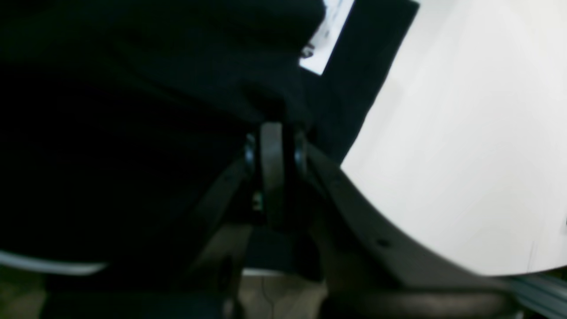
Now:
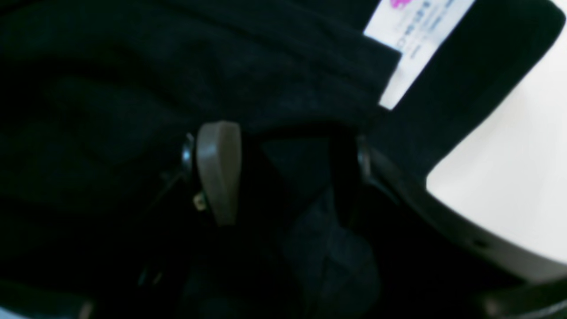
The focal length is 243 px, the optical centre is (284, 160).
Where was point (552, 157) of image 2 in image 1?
[418, 160]
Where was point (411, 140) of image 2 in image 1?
[318, 142]
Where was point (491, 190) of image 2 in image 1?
[377, 181]
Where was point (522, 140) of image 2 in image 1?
[397, 148]
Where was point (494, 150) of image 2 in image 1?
[378, 153]
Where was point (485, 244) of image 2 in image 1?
on the gripper
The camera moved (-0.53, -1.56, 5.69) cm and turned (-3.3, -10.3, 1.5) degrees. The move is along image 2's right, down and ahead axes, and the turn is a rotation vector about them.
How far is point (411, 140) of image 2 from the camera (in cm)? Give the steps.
In image 1: (318, 142)
Lens distortion: small
Without the rotation = (318, 142) rotated by (3.3, 10.3, -1.5) degrees = (364, 125)
Shift in x = 364 − 411 = -47 px
Pixels from centre = 364 − 284 = 80 px
Depth = (focal length × move right − pixels from centre × move ahead) ÷ shift = (243 × (-0.53) − 80 × 5.69) ÷ (-47) = (-128.79 − 455.2) ÷ (-47) = -583.99 ÷ (-47) = 12.4 cm
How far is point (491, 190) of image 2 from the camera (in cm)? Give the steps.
In image 1: (377, 181)
Lens distortion: small
Without the rotation = (377, 181) rotated by (3.3, 10.3, -1.5) degrees = (431, 165)
Shift in x = 431 − 491 = -60 px
Pixels from centre = 431 − 284 = 147 px
Depth = (focal length × move right − pixels from centre × move ahead) ÷ shift = (243 × (-0.53) − 147 × 5.69) ÷ (-60) = (-128.79 − 836.43) ÷ (-60) = -965.22 ÷ (-60) = 16.1 cm
